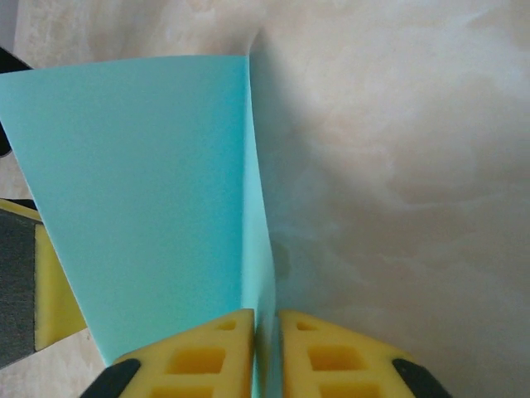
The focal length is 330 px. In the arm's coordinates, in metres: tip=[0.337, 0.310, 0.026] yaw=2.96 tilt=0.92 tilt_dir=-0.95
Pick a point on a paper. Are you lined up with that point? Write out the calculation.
Paper: pixel (135, 149)
Spot straight below the gripper: (298, 317)
Gap right in the picture ≈ -0.038 m
Gap up in the picture ≈ 0.055 m
Picture right, in the arm's axes = (cos(yaw), sin(yaw)) = (cos(2.96), sin(2.96)) = (-0.984, 0.181)
Picture up, in the arm's axes = (-sin(yaw), cos(yaw)) = (-0.181, -0.984)
Move = gap right × picture right + gap up × picture up = -0.038 × (-0.984, 0.181) + 0.055 × (-0.181, -0.984) = (0.027, -0.061) m
New position = tip + move = (0.337, 0.310) + (0.027, -0.061) = (0.364, 0.249) m
Distance to move = √(0.027² + (-0.061)²) = 0.067 m
Lined up (within 0.02 m)? 0.067 ≥ 0.02, so no
